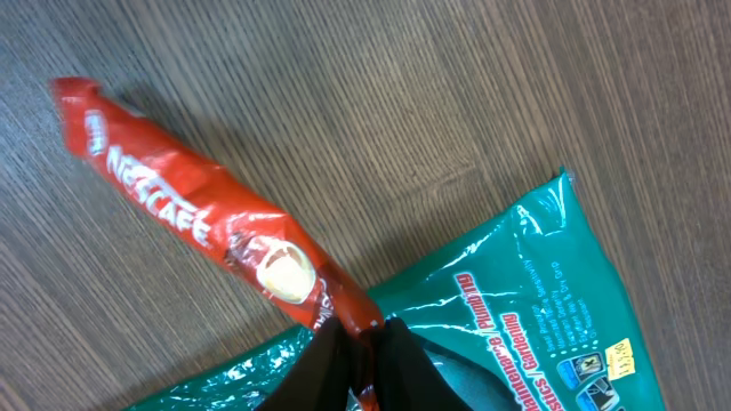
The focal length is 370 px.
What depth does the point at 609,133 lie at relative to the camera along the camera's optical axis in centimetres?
15.9

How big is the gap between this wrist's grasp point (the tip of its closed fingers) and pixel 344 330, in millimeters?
10

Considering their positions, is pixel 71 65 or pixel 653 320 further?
pixel 653 320

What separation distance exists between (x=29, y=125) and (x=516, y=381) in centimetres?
21.9

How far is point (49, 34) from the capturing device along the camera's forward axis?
130 mm

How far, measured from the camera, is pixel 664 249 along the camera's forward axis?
17.4 cm

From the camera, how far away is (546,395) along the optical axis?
16.3cm

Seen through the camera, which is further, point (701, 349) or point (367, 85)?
point (701, 349)

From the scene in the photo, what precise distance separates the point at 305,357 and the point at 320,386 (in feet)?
0.035

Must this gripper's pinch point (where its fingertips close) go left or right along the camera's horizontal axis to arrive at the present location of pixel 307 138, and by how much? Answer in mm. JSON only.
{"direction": "left", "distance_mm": 22}

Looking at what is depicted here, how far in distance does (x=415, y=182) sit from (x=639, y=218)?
0.107 m

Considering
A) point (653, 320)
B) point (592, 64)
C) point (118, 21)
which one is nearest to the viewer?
point (118, 21)

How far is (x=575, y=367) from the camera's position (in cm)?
16.1

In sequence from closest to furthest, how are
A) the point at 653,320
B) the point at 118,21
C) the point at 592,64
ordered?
the point at 118,21 < the point at 592,64 < the point at 653,320

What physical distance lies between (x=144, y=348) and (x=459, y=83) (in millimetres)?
173

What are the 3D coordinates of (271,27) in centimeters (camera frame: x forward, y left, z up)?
(13.7, 3.5, 6.6)

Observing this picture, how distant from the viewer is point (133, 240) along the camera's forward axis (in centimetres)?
14.8

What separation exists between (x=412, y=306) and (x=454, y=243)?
3.1 centimetres

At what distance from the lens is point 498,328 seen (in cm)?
15.4

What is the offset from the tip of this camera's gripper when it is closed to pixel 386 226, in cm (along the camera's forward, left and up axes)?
(6.2, -0.9, 2.5)

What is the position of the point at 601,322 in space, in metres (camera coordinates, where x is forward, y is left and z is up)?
(0.156, -0.100, -0.049)

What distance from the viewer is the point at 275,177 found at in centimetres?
14.8

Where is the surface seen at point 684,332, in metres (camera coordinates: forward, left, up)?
(0.186, -0.161, -0.064)

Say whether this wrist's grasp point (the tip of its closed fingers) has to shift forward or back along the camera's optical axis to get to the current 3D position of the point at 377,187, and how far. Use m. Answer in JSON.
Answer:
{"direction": "forward", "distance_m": 0.058}

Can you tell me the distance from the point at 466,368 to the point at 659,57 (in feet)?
0.504

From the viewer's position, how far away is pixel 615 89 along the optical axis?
15.5 cm

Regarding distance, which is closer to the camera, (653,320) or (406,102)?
(406,102)
